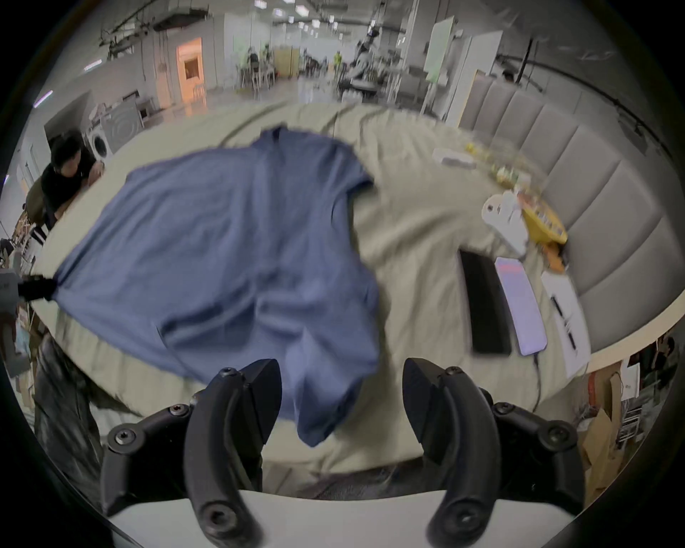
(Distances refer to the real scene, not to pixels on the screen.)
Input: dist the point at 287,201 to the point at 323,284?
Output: Roughly 15.6cm
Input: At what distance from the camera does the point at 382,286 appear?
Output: Roughly 23.0cm
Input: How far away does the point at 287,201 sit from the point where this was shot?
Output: Roughly 28.9cm
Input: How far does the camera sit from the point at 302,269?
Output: Roughly 23.1cm
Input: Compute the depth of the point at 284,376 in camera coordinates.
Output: Roughly 16.6cm
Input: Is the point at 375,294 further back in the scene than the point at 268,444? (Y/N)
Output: Y
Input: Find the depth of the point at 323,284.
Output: Roughly 21.7cm
